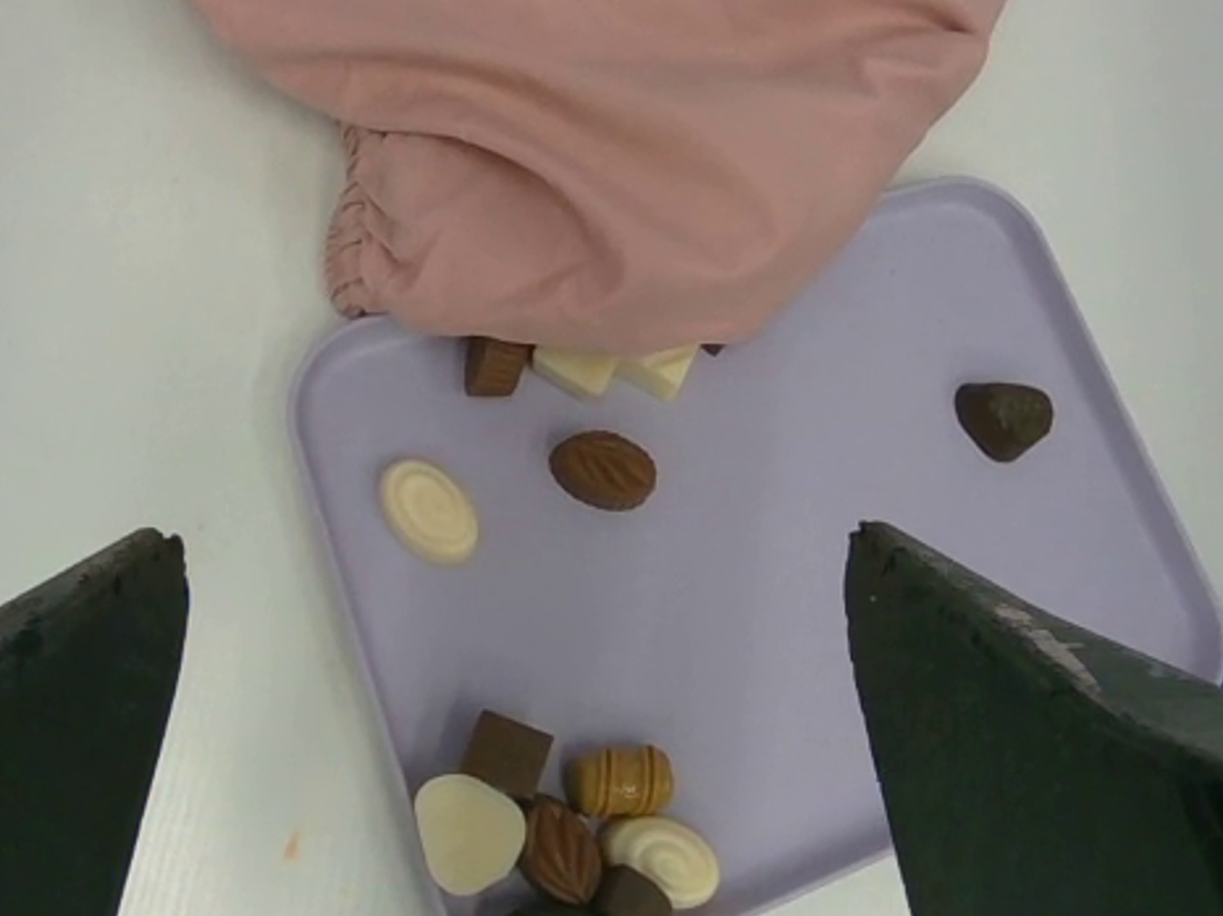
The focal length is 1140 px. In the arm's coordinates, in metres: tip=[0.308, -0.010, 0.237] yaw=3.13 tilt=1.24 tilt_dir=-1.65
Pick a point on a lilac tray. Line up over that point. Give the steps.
Lilac tray: pixel (636, 625)
Spot straight below the gripper: (382, 701)
Gap right in the picture ≈ 0.083 m
Gap up in the picture ≈ 0.026 m
Picture right, in the arm's axes = (cos(yaw), sin(yaw)) = (cos(3.13), sin(3.13)) = (-1.000, 0.012)
Picture up, in the arm's axes = (-sin(yaw), cos(yaw)) = (-0.012, -1.000)
Move = gap right · picture right + gap up · picture up = 0.083 · (-1.000, 0.012) + 0.026 · (-0.012, -1.000) = (-0.083, -0.025) m
New position = tip + move = (0.308, -0.010) + (-0.083, -0.025) = (0.225, -0.035) m
Distance to move = √((-0.083)² + (-0.025)²) = 0.087 m
Lined up to begin with (within 0.02 m)? 0.087 ≥ 0.02, so no
